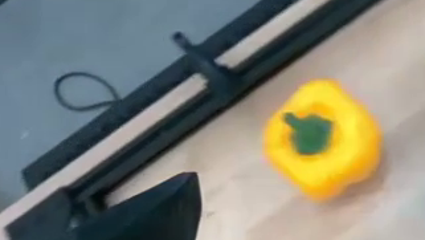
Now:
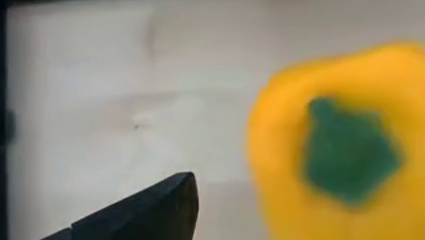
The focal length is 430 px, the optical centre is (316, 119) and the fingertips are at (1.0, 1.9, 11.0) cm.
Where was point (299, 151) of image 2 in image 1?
[291, 144]
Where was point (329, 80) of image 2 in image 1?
[287, 109]
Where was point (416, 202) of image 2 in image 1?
[348, 137]
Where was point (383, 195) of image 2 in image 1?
[333, 141]
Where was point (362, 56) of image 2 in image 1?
[295, 95]
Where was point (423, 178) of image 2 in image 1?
[345, 126]
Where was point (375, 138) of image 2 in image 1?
[317, 122]
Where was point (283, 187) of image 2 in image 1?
[295, 163]
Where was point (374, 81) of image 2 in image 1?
[305, 101]
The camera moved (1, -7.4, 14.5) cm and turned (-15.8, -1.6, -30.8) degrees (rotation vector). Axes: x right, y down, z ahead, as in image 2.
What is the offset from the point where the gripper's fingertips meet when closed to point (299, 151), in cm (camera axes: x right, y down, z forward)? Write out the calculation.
In image 1: (291, 144)
Lens distortion: small
With the camera's turn undone = (291, 144) rotated by (15.8, 1.6, 30.8) degrees = (324, 16)
Disparity in y = 16 − 151 = -135 px
Pixels from centre = 16 − 119 = -103 px
Depth = (focal length × move down − pixels from centre × move ahead) ÷ disparity = (430 × (-7.4) − (-103) × 14.5) ÷ (-135) = (-3182 − (-1493.5)) ÷ (-135) = -1688.5 ÷ (-135) = 12.5 cm
Right of the camera = (x − centre x) × depth ÷ focal length = (299 − 316) × 12.5 ÷ 430 = -0.5 cm
Down from the camera = (y − centre y) × depth ÷ focal length = (151 − 119) × 12.5 ÷ 430 = 0.9 cm
From the fingertips = (right, down, depth) − fingertips = (-0.5, 0.9, 12.5) − (1.0, 1.9, 11.0) = (-1.5, -1.0, 1.5) cm
Would closing now pinch that exact spot? no
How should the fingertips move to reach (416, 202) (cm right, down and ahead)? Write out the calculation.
In image 1: (348, 137)
Lens distortion: small
With the camera's turn undone = (348, 137) rotated by (15.8, 1.6, 30.8) degrees = (378, 40)
Disparity in y = 40 − 202 = -162 px
Pixels from centre = 40 − 119 = -79 px
Depth = (focal length × move down − pixels from centre × move ahead) ÷ disparity = (430 × (-7.4) − (-79) × 14.5) ÷ (-162) = (-3182 − (-1145.5)) ÷ (-162) = -2036.5 ÷ (-162) = 12.6 cm
Right of the camera = (x − centre x) × depth ÷ focal length = (416 − 316) × 12.6 ÷ 430 = 2.9 cm
Down from the camera = (y − centre y) × depth ÷ focal length = (202 − 119) × 12.6 ÷ 430 = 2.4 cm
From the fingertips = (right, down, depth) − fingertips = (2.9, 2.4, 12.6) − (1.0, 1.9, 11.0) = (1.9, 0.5, 1.6) cm
Would closing now pinch that exact spot? maybe
